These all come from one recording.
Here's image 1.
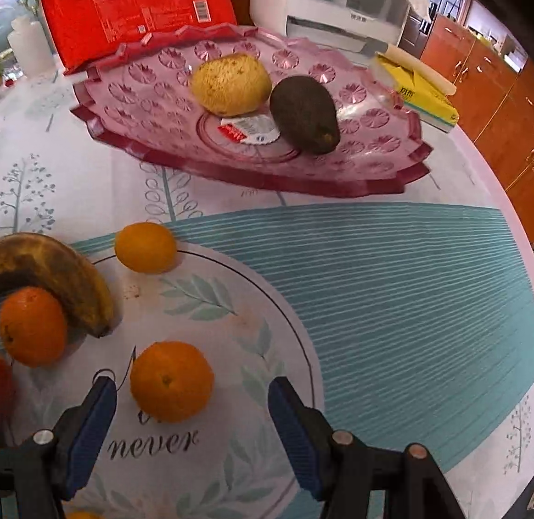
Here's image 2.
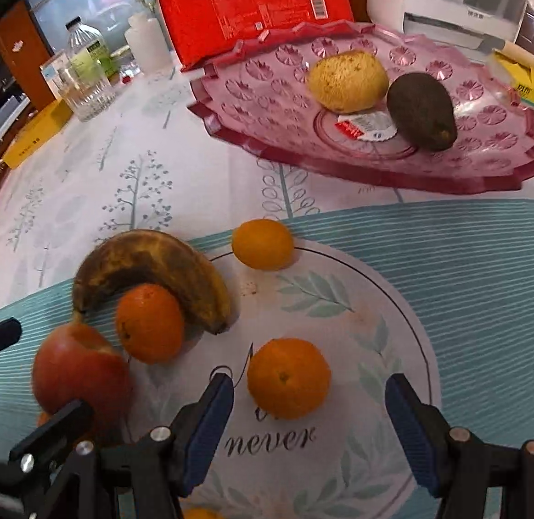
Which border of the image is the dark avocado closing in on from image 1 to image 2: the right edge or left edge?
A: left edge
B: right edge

B

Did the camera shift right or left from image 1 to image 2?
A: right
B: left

B

